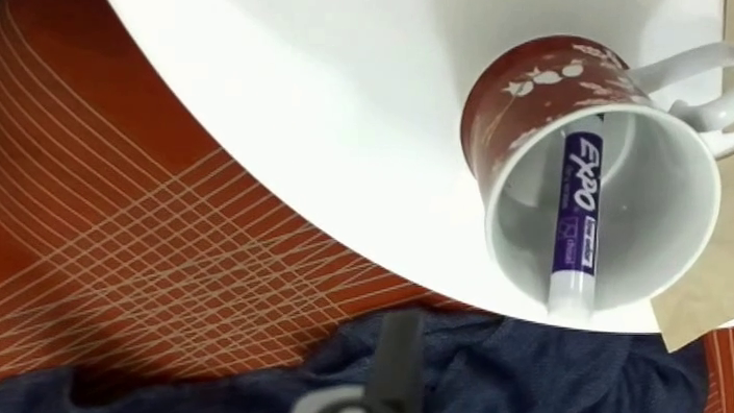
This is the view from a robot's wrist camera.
[request] Need the closer of the white round table near (328, 89) and the marker near (579, 201) to the camera.
[reply] the marker
[request] As seen in the photo, which lies farther from the camera: the surface at (697, 381) or the surface at (658, 260)?
[reply] the surface at (697, 381)
[request] Distance from camera to the cup near (537, 89): does it exceed 50 cm? Return a boolean.
[reply] false
[request] Please report how much more distance separates the camera from the surface at (726, 225) than from the surface at (575, 41). Report lengths in centimetres.
[reply] roughly 5.1 cm
[request] If I'm looking through this camera, how far away is the surface at (337, 105)? Report lengths in centimetres.
[reply] roughly 35.8 cm
[request] Along the viewing direction, how far away is the surface at (254, 161)? Report lengths in centimetres.
[reply] roughly 37.0 cm
[request] Where along the depth axis is the surface at (719, 305), counting from the camera? Report lengths in centimetres.
[reply] roughly 41.0 cm
